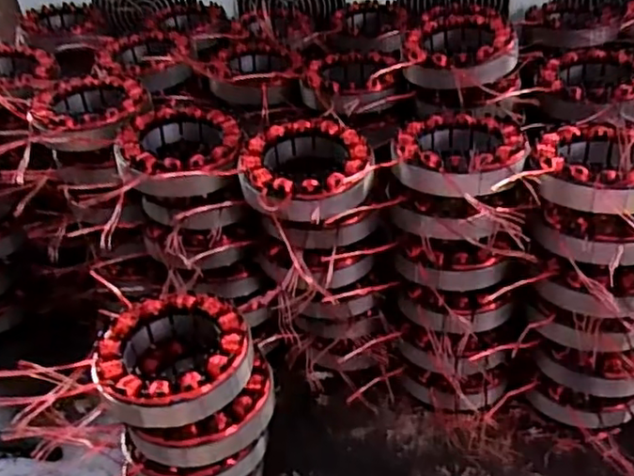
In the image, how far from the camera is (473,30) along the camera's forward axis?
1.665ft

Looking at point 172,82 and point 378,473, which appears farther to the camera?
point 172,82

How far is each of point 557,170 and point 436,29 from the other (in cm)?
18.7

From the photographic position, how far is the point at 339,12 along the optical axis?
65.3 centimetres

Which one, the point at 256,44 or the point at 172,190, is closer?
the point at 172,190

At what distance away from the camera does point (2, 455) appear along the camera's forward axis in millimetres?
463

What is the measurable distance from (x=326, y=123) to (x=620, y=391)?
264 millimetres

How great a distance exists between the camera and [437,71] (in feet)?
1.528

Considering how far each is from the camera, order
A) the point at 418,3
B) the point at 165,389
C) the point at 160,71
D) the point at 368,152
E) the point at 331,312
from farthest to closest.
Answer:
the point at 418,3 → the point at 160,71 → the point at 331,312 → the point at 368,152 → the point at 165,389

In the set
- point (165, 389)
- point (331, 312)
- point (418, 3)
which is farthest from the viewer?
point (418, 3)

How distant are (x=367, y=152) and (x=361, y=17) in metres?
0.298

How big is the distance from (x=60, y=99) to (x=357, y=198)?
9.98 inches

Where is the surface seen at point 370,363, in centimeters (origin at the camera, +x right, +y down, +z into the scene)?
(4.0, 9.4, 47.8)

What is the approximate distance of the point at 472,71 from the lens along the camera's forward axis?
457mm

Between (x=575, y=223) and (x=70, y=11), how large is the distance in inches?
22.40

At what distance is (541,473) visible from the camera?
41.6 centimetres

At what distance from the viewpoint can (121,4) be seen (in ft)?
2.240

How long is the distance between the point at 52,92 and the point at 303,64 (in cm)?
20.1

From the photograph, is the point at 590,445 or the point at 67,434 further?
the point at 590,445

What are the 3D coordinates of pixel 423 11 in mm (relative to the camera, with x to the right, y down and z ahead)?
(106, -225, 632)

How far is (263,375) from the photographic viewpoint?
377mm

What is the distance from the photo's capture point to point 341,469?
17.13 inches

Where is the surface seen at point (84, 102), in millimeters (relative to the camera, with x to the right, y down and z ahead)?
(-182, -106, 505)
